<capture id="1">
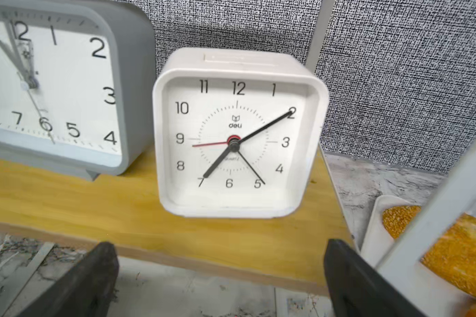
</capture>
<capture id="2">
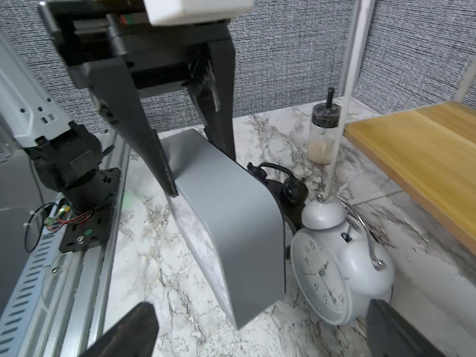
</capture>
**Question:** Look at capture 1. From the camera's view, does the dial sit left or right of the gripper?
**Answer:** left

